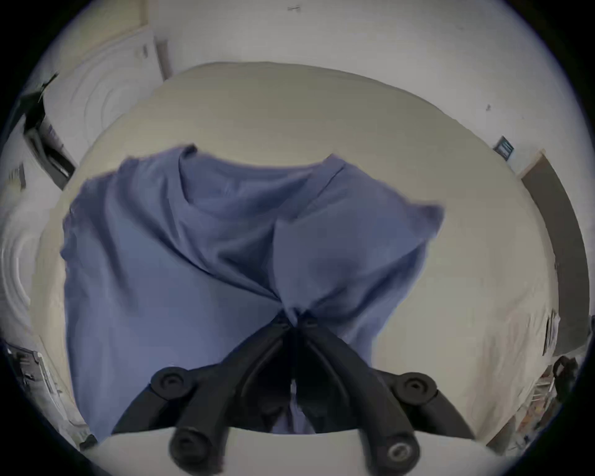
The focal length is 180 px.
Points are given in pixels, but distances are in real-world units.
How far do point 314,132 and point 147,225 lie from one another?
0.240 meters

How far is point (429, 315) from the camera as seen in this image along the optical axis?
129 millimetres

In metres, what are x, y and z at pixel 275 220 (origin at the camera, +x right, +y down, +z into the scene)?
(-0.018, -0.015, 0.144)

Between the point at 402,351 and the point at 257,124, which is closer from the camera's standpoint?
the point at 402,351

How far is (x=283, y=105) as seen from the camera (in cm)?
24.8

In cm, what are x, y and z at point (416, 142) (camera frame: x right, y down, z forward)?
(21.7, -17.7, 24.3)

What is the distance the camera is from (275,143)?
0.197m

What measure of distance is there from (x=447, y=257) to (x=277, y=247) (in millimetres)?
191

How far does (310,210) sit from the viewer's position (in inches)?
5.78

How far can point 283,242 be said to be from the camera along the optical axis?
0.450 ft

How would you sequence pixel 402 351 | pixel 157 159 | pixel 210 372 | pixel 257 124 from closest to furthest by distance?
1. pixel 210 372
2. pixel 402 351
3. pixel 157 159
4. pixel 257 124

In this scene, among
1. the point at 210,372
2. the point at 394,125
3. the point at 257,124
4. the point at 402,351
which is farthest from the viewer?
the point at 394,125

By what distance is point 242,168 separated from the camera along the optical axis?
16.3cm

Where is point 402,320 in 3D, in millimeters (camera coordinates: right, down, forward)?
(93, 72, 127)

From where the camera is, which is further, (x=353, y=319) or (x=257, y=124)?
(x=257, y=124)

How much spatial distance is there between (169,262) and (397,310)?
216 mm

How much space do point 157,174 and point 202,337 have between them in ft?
0.611

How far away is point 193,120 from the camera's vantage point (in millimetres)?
220

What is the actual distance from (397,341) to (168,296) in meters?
0.216

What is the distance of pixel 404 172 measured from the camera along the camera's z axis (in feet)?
0.654

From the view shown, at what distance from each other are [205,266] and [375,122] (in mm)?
341

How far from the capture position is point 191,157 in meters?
0.165

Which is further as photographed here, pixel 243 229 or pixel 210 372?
pixel 243 229
